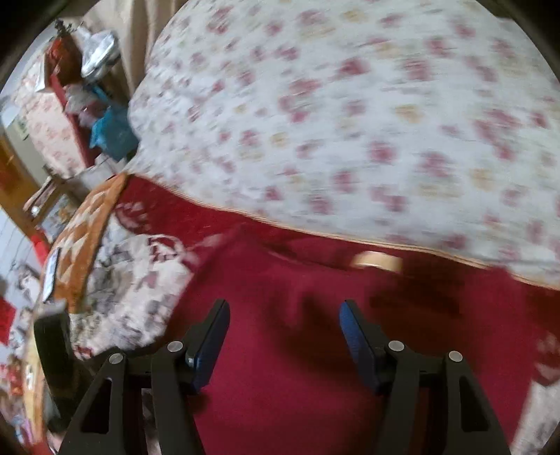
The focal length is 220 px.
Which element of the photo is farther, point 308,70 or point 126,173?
point 126,173

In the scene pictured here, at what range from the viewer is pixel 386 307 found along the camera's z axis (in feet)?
0.595

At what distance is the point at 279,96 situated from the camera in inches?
9.36

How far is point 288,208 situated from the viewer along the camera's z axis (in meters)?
0.303

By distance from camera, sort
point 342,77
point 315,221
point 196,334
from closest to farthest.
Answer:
point 196,334 → point 342,77 → point 315,221

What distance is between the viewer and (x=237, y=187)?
1.111 ft

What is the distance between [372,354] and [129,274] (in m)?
0.462

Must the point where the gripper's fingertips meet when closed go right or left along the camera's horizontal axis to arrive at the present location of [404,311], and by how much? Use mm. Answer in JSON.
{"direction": "right", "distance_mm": 113}

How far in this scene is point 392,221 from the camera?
223 millimetres

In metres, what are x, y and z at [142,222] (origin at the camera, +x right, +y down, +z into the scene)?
(-0.301, -0.058, 0.396)

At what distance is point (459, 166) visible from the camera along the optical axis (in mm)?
150

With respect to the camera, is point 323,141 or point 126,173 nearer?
point 323,141

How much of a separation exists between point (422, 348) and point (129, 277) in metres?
0.491

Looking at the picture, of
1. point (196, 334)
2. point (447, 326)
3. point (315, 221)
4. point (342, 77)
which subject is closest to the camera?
point (196, 334)

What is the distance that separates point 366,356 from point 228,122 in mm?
364

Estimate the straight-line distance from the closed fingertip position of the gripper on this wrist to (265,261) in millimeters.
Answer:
120

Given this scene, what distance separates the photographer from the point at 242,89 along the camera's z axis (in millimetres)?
270

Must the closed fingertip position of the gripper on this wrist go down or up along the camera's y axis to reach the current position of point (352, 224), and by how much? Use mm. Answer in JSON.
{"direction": "up", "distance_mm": 66}

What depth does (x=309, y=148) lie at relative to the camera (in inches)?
9.51

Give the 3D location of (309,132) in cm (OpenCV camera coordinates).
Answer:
(3.4, -14.1, 23.3)

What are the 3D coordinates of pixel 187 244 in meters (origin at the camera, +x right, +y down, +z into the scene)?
(-0.171, -0.008, 0.367)

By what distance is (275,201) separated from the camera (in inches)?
12.21

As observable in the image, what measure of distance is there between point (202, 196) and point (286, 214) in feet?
0.670

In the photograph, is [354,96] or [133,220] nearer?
[354,96]

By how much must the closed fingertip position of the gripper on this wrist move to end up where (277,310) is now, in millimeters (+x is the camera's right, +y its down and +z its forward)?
(-5, 23, 73)

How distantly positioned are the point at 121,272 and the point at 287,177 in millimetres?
386

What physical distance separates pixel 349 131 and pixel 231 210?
24.8 centimetres
